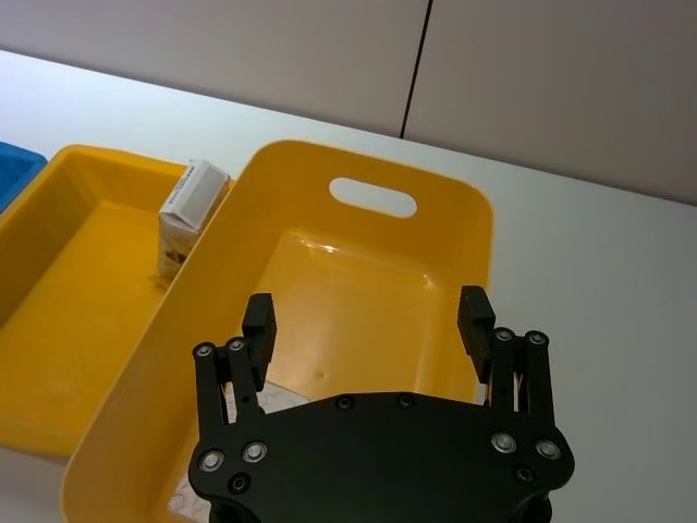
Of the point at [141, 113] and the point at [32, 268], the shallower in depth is the point at [32, 268].
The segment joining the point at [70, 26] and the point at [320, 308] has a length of 19.2in.
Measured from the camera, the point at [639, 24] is 14.2in away.
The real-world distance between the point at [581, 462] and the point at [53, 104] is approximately 26.9in.
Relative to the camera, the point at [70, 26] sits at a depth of 21.0in.
